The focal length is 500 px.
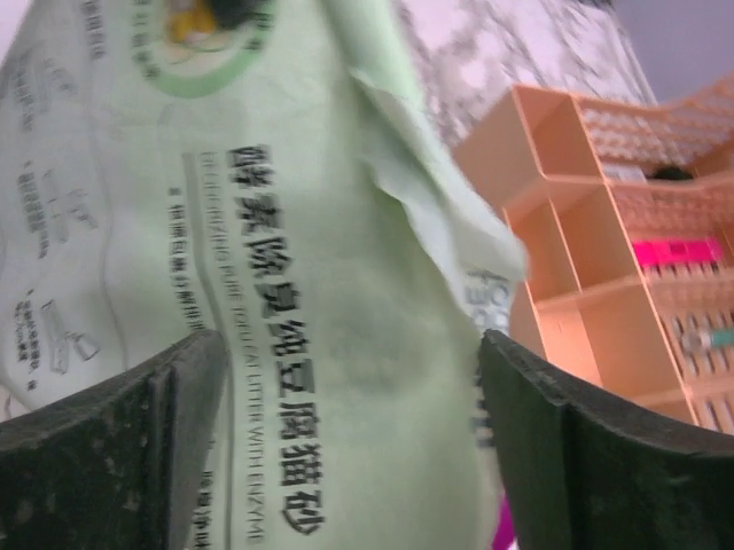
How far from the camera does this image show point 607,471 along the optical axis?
0.070 m

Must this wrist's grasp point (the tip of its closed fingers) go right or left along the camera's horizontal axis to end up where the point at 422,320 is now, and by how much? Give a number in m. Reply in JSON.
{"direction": "right", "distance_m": 0.019}

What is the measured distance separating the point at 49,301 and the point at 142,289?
0.122ft

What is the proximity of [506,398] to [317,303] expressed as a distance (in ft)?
0.176

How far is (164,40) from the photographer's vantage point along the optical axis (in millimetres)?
143

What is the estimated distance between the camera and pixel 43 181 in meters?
0.159

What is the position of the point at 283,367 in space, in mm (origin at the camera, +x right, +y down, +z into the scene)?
(-23, 25, 137)

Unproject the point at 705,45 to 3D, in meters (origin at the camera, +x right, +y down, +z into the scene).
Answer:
(0.401, -0.272, 0.583)

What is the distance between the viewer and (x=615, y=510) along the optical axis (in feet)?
0.222

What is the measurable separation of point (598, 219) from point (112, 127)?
0.342 meters

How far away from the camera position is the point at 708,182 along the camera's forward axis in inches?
16.31

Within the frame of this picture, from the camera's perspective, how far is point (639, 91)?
0.618 m

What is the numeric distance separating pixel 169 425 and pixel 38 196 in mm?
100

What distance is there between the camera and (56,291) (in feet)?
0.510

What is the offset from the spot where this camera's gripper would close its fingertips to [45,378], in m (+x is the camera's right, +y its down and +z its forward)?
(-0.096, 0.013, 0.006)

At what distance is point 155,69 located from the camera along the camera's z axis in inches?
5.65

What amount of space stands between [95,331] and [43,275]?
0.028 m

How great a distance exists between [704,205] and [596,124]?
131mm

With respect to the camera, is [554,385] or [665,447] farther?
[554,385]

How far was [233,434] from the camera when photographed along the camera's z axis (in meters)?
0.137

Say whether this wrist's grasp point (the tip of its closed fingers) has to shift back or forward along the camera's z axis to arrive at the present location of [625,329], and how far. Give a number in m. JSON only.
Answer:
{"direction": "forward", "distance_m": 0.211}

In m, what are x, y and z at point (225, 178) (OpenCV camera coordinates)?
(-0.038, -0.026, 0.133)

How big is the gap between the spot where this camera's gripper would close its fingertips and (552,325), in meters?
0.280

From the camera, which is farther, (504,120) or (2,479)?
(504,120)

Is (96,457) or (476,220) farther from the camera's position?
(476,220)

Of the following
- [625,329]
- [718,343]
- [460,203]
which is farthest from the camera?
[718,343]

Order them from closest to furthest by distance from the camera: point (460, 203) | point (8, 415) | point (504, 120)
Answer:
point (460, 203) → point (8, 415) → point (504, 120)
